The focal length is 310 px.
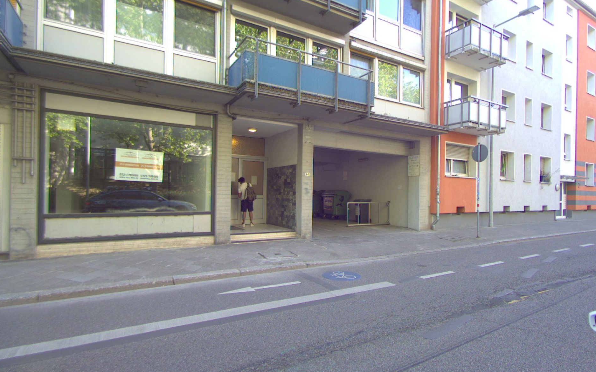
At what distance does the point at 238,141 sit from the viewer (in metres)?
11.1

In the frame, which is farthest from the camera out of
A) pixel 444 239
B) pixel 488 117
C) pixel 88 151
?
pixel 88 151

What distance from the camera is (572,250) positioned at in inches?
331

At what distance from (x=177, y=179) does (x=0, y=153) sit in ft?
22.6

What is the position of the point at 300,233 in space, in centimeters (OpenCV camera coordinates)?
(7, 139, 944)

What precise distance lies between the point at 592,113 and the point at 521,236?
607 inches

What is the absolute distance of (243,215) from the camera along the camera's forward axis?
1041 cm

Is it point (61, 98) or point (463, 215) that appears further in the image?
point (463, 215)

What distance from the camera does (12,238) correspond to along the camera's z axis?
621 cm

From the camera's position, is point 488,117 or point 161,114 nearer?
point 161,114

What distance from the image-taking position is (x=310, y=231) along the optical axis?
400 inches

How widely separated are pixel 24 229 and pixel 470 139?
15.0 m

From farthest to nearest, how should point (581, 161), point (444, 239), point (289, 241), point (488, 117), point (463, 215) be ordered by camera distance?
point (581, 161), point (463, 215), point (488, 117), point (444, 239), point (289, 241)

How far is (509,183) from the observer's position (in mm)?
15089

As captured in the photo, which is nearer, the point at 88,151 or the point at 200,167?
the point at 200,167

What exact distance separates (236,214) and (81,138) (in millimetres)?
7552

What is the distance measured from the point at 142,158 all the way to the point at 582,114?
80.9 ft

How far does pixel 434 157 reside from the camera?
12.2 meters

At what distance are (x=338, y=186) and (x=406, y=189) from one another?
15.4ft

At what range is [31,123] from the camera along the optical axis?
6.34m

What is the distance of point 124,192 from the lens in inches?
763

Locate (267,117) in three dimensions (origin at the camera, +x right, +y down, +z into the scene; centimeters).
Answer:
(-88, -189, 905)

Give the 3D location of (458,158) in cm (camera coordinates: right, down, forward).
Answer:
(715, -120, 1393)
